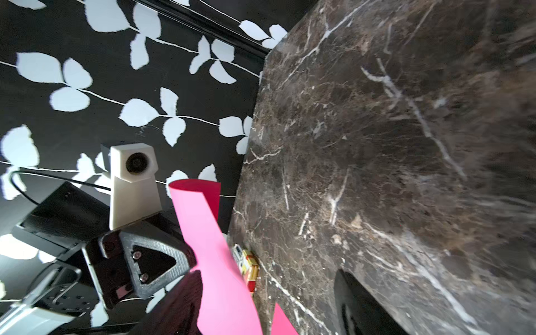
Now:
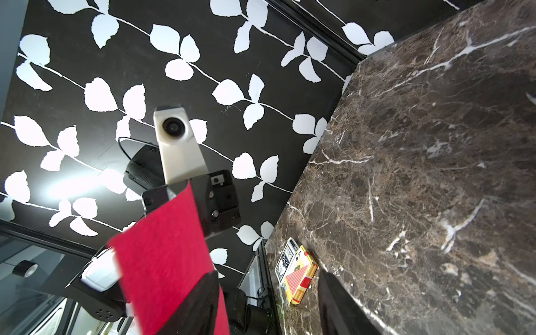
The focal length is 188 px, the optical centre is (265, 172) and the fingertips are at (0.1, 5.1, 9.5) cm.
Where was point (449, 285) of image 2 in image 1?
[337, 255]
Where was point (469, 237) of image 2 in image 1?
[344, 205]
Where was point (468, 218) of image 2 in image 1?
[341, 189]
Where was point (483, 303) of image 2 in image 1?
[357, 264]
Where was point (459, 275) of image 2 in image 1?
[342, 243]
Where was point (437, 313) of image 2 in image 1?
[333, 284]
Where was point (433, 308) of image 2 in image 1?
[330, 280]
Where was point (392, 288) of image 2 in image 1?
[306, 271]
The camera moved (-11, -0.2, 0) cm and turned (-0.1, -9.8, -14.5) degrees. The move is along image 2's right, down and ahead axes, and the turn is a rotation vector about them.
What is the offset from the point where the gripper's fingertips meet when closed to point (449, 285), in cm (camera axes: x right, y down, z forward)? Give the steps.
Match in image 1: (337, 255)
Lens distortion: small
Corrected for the turn = (337, 255) rotated by (0.1, 9.8, 14.5) degrees = (351, 282)
Disparity in x = 351 − 449 = -98 px
Pixels from centre = 351 − 265 = 86 px
Depth = (focal length × move right − pixels from centre × move ahead) / disparity = (188 × (-11) − 86 × 0) / (-98) = (-2068 − 0) / (-98) = -2068 / (-98) = 21.1 cm
Right of the camera ≈ 20.8 cm
Down from the camera ≈ 11.9 cm
From the fingertips = (right, down, depth) − fingertips = (20.8, 11.9, 21.1) − (0.1, 5.1, 9.5) = (20.7, 6.8, 11.6) cm
Between the fingers? no
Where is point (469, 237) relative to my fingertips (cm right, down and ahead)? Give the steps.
Match in image 1: (344, 205)
Lens distortion: small
Corrected for the turn = (344, 205) rotated by (0.1, 9.8, 14.5) degrees = (373, 232)
Disparity in x = 373 − 469 = -96 px
Pixels from centre = 373 − 265 = 108 px
Depth = (focal length × move right − pixels from centre × move ahead) / disparity = (188 × (-11) − 108 × 0) / (-96) = (-2068 − 0) / (-96) = -2068 / (-96) = 21.5 cm
Right of the camera ≈ 23.5 cm
Down from the camera ≈ 7.0 cm
From the fingertips = (right, down, depth) − fingertips = (23.5, 7.0, 21.5) − (0.1, 5.1, 9.5) = (23.4, 1.9, 12.0) cm
Between the fingers? no
